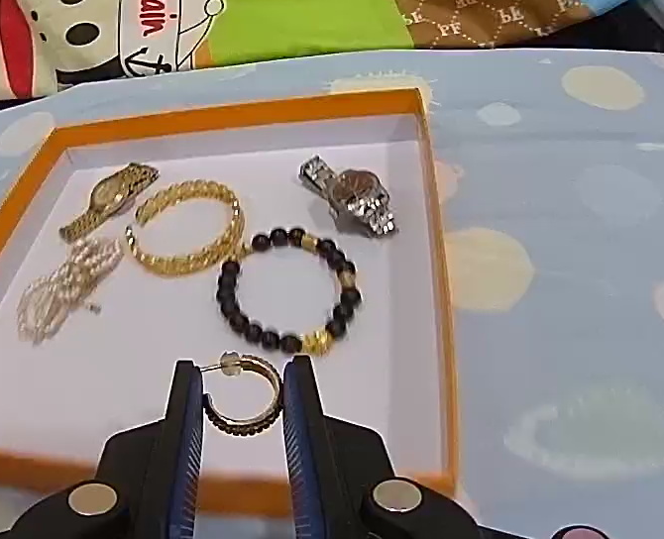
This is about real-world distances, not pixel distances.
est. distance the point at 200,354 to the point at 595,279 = 16.3 cm
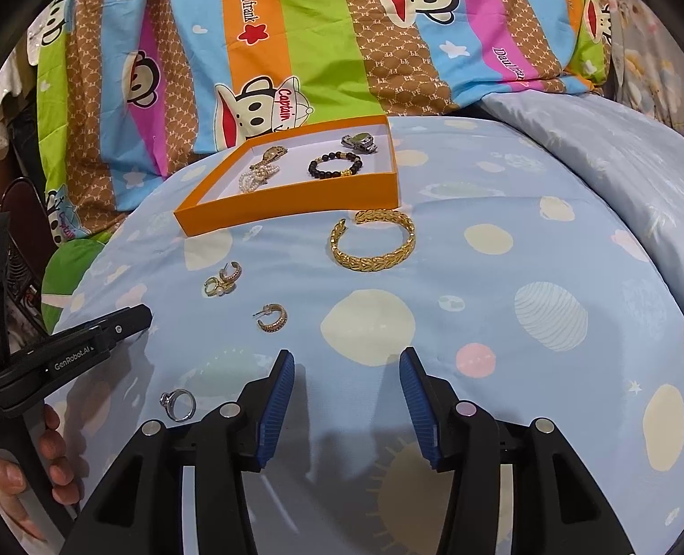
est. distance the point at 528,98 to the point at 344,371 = 54.5 cm
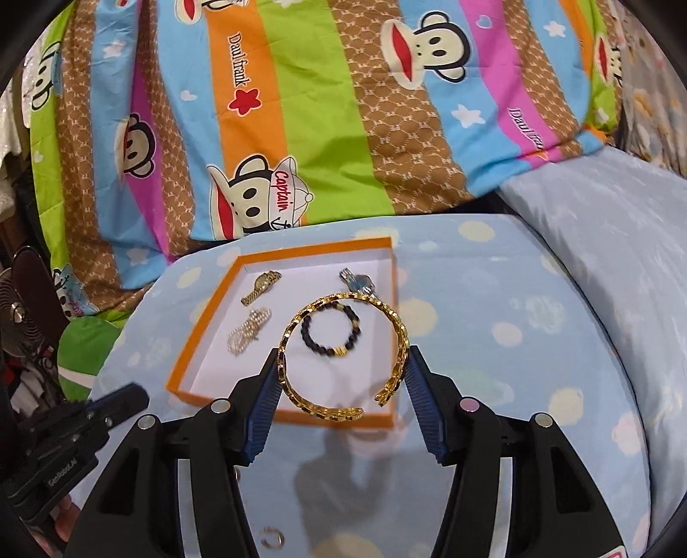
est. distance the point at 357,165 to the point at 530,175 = 31.0 cm
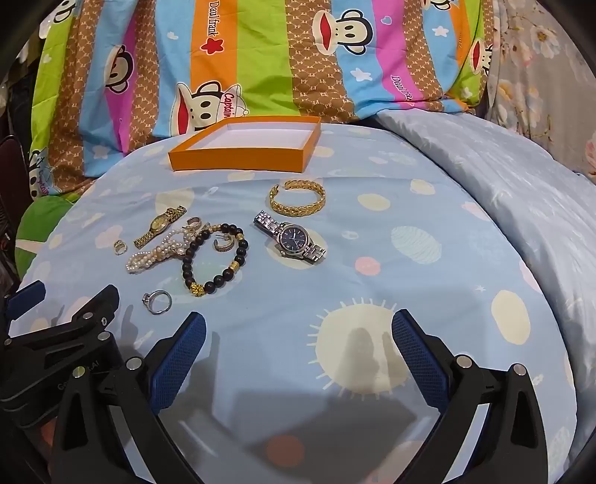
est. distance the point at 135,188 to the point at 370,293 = 34.9 cm
